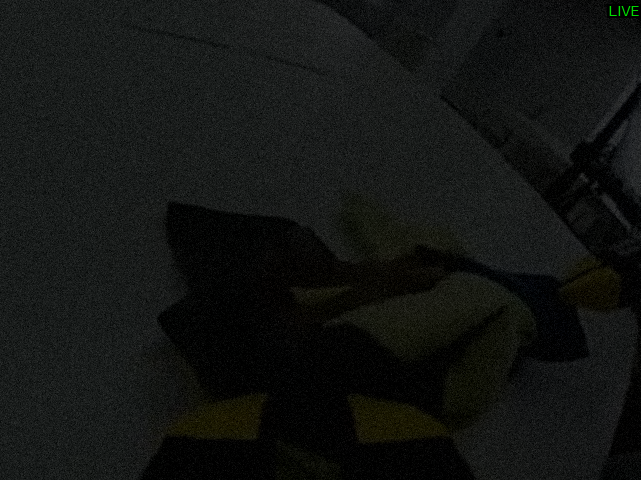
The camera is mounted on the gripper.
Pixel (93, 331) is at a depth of 15 cm.
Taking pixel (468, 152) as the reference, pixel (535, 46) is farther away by 368 cm.
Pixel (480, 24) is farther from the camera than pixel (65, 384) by 394 cm.
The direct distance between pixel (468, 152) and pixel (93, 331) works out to 66 cm.
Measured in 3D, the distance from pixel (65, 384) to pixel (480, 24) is 506 cm.
